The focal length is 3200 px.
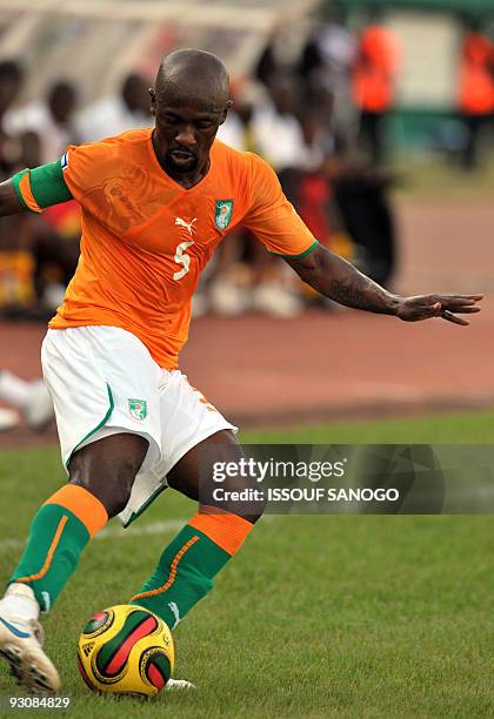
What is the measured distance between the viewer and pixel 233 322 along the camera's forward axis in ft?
103

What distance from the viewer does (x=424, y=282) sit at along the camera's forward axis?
39.0 meters

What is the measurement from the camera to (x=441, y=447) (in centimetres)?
1111

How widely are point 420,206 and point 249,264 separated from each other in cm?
2604

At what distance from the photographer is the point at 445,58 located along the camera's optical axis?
6575cm

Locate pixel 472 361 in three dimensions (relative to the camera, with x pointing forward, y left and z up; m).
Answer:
(28.02, -1.97, -0.02)

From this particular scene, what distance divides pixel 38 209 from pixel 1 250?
2004cm

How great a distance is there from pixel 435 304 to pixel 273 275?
2223 centimetres

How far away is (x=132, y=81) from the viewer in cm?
3072

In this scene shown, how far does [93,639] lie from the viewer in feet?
34.3

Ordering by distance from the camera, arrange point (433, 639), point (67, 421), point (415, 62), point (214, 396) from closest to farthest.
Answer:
1. point (67, 421)
2. point (433, 639)
3. point (214, 396)
4. point (415, 62)

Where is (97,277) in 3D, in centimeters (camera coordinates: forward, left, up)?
(1085, 51, 28)

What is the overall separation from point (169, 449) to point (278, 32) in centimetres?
2757

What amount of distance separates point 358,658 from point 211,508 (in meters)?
1.28

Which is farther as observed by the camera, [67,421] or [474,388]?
[474,388]

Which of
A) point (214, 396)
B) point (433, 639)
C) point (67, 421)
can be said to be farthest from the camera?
point (214, 396)

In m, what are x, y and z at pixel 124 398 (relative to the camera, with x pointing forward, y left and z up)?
(10.41, 0.40, -0.13)

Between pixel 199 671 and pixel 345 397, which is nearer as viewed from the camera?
pixel 199 671

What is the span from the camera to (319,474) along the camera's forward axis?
35.4 feet

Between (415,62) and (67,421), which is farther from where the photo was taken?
(415,62)

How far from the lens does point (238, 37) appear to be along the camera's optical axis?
3675cm

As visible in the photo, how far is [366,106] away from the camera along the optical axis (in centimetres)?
5775

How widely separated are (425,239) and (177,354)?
39147 millimetres
